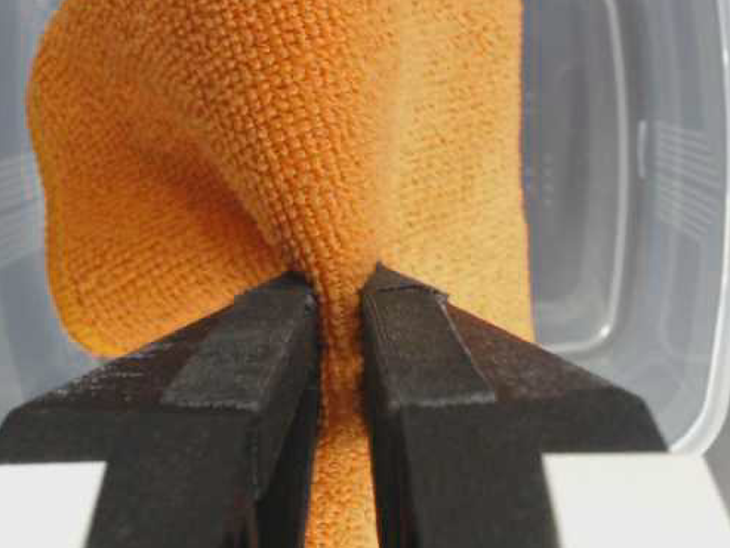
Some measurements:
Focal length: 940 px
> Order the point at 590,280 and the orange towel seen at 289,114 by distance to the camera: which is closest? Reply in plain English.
Should be the orange towel seen at 289,114.
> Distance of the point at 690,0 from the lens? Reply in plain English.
Roughly 23.9 cm.
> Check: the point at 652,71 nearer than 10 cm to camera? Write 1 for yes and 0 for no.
0
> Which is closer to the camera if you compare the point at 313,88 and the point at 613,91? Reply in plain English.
The point at 313,88, it seems.
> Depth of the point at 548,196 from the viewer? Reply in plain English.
Around 29.3 cm.
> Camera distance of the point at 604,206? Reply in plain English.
It's roughly 29.2 cm from the lens.
